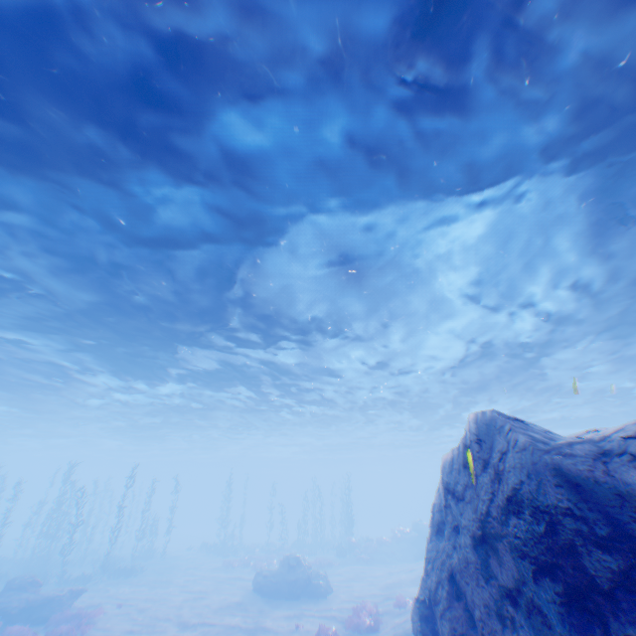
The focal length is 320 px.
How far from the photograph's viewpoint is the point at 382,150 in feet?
24.8

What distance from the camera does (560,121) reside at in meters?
6.95

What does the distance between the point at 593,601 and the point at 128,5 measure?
35.0 feet

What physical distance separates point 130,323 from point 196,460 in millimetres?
68337

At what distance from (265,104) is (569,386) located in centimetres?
2684

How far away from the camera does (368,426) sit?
120 feet

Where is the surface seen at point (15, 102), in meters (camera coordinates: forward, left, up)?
(6.72, 6.39, 4.55)

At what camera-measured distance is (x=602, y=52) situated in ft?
19.2

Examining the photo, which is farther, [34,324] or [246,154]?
[34,324]

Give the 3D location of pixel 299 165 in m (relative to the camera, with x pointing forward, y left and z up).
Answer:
(7.92, 0.46, 3.80)

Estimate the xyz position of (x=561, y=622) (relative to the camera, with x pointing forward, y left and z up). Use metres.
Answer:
(3.66, -2.81, -3.51)

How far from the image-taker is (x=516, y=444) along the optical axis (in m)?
4.80

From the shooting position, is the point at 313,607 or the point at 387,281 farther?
the point at 313,607

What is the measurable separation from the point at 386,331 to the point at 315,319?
3661 millimetres

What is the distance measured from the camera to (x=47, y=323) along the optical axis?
50.3 feet

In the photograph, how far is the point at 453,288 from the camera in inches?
491

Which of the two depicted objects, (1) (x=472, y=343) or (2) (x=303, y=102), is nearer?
(2) (x=303, y=102)

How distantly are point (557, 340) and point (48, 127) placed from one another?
21332 millimetres

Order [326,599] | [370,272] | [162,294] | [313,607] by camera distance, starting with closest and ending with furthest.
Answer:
[370,272]
[162,294]
[313,607]
[326,599]

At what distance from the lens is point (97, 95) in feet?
21.6

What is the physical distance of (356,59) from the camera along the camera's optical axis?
599cm

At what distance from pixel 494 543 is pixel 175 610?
21138mm

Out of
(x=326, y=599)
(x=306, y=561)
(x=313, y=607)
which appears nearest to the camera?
(x=313, y=607)
